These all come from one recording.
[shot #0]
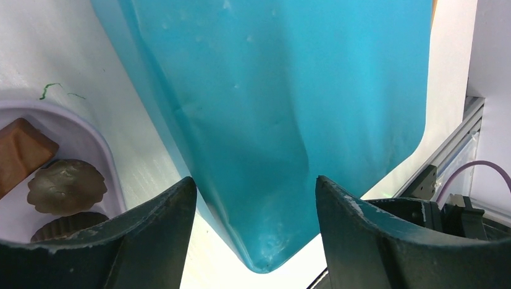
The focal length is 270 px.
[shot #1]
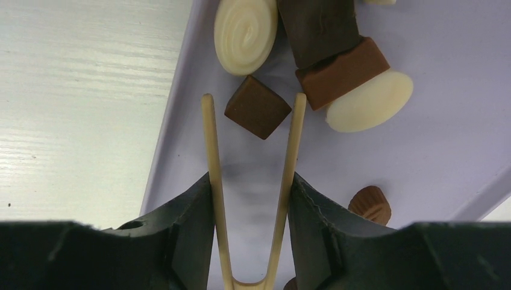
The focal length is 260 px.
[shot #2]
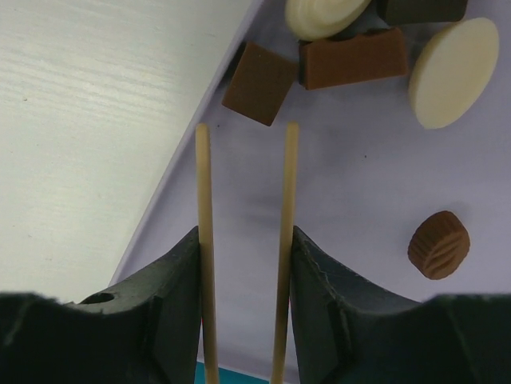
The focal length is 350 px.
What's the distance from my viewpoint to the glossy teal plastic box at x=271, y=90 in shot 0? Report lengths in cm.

12.3 cm.

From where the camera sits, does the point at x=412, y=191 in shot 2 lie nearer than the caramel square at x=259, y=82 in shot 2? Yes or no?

No.

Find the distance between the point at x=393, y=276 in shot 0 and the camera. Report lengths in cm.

6.3 cm.

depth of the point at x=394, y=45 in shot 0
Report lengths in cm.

16.4 cm.

